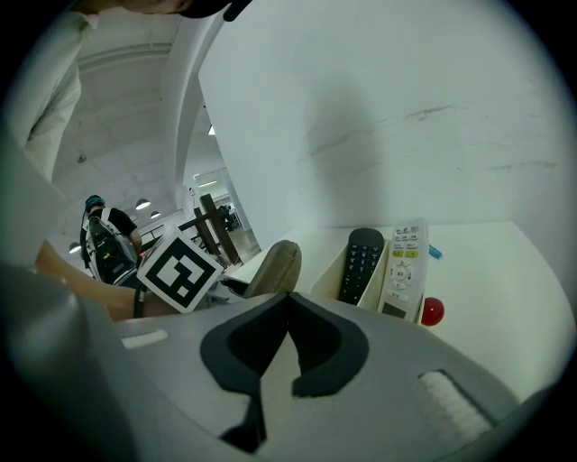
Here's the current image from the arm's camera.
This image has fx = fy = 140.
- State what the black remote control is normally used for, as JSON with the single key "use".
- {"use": "operating an electronic device from a distance"}
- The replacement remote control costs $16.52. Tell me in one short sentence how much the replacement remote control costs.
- The replacement remote control costs $16.52.
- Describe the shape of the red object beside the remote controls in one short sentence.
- The red object is round.
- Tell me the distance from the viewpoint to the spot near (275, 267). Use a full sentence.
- Looking through the camera, the spot near (275, 267) is about 18.5 cm away.
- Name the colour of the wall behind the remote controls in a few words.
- White
